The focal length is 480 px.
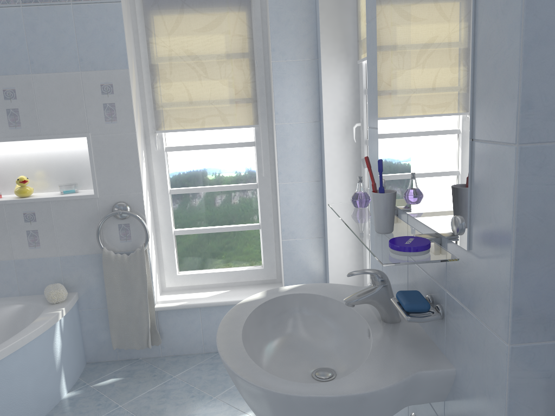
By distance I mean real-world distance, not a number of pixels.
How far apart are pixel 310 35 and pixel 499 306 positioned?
2.08 m

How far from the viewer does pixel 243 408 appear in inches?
91.8

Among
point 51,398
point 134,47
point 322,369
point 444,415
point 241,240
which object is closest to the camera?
point 444,415

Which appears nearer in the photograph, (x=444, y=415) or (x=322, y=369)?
(x=444, y=415)

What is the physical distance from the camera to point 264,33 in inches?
109

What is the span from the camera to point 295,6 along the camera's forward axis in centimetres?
254

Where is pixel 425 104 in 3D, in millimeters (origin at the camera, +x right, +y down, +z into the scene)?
(333, -233, 1085)

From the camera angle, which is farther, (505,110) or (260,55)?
(260,55)

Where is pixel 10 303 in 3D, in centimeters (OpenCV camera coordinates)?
(-149, 53, 268)

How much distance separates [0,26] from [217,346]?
221 cm

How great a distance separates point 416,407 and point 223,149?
6.32ft

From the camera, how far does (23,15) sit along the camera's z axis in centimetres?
247

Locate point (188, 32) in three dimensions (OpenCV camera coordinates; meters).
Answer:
(-0.50, -0.98, 2.70)

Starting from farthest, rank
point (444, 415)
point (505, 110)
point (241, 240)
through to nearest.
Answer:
point (241, 240), point (444, 415), point (505, 110)

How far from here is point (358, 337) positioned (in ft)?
4.39

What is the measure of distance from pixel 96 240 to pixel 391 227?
2.06 m

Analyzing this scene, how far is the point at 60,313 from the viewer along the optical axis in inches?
98.3

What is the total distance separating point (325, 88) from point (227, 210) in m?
0.95

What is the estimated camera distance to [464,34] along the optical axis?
0.87 m

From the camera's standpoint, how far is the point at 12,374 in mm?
2168

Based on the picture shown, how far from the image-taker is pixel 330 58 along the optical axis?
8.24ft

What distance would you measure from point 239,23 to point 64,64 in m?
0.97

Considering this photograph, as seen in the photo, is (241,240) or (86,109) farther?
(241,240)
